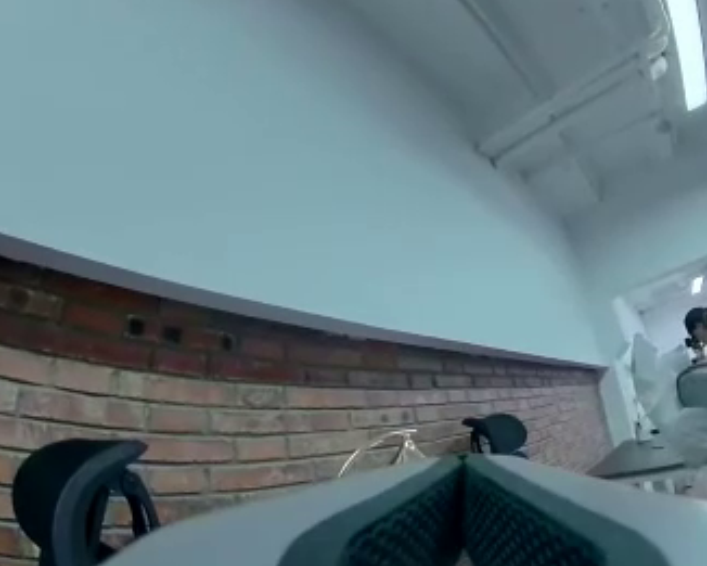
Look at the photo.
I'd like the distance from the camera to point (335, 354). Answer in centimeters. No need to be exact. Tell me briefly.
The range from the camera to point (335, 354) is 92 cm.

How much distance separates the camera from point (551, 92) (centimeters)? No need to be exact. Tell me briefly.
The range from the camera to point (551, 92) is 195 cm.

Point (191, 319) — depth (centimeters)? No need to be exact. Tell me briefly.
Point (191, 319) has a depth from the camera of 73 cm.

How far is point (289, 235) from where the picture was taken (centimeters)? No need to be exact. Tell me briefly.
The depth of point (289, 235) is 81 cm.

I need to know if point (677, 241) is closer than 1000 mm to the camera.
No.

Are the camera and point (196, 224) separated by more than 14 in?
Yes.

